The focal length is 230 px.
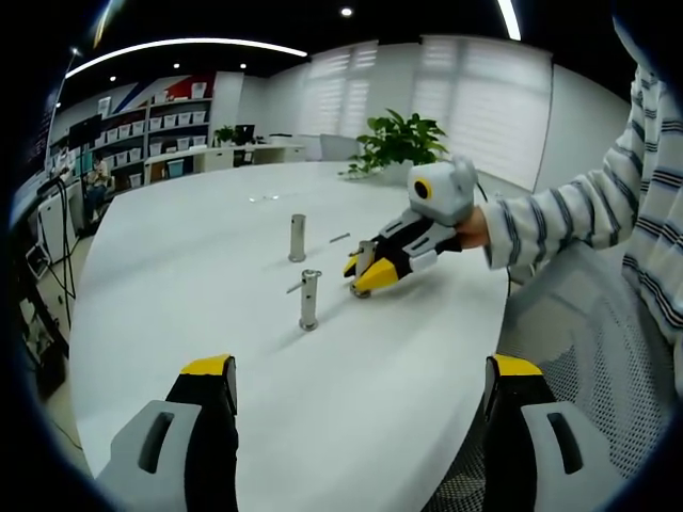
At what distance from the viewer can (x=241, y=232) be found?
36.6 cm

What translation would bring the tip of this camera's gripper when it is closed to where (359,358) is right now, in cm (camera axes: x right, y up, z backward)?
(-0.1, -3.0, -7.6)

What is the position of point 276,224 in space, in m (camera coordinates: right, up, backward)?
(-0.153, 0.071, -0.414)

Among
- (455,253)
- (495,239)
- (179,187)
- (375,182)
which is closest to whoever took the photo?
(495,239)

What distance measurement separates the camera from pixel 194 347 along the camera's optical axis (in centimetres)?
15.9

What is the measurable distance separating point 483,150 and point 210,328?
2.665 metres

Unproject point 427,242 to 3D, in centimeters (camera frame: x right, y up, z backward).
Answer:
(8.1, 2.1, -24.9)

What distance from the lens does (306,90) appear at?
3.293 metres

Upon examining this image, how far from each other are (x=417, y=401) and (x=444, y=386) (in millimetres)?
32

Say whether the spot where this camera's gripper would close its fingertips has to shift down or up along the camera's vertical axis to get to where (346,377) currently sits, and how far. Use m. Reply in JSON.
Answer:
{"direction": "down", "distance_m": 0.040}

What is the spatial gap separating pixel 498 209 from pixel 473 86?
2661 mm

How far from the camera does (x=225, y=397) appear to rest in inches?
2.65

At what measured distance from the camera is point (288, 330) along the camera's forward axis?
0.207 meters

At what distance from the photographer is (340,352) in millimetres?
195

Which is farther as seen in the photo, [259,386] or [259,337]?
[259,337]

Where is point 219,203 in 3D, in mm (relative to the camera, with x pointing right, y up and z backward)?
(-346, 147, -482)

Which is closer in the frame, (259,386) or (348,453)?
(348,453)

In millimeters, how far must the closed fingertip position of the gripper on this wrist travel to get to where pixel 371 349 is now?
93

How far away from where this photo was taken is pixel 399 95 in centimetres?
233.6

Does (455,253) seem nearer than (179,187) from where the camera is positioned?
Yes

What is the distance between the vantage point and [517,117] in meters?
1.562

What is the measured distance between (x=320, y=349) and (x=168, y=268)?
252 millimetres

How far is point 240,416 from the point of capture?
121 millimetres

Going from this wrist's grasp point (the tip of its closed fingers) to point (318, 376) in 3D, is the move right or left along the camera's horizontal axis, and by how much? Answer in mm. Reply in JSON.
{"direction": "left", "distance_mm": 35}

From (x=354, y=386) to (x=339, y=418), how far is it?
33 millimetres

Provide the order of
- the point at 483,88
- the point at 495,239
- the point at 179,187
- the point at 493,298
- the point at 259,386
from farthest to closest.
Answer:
the point at 483,88, the point at 179,187, the point at 493,298, the point at 495,239, the point at 259,386

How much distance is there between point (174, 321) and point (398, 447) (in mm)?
240
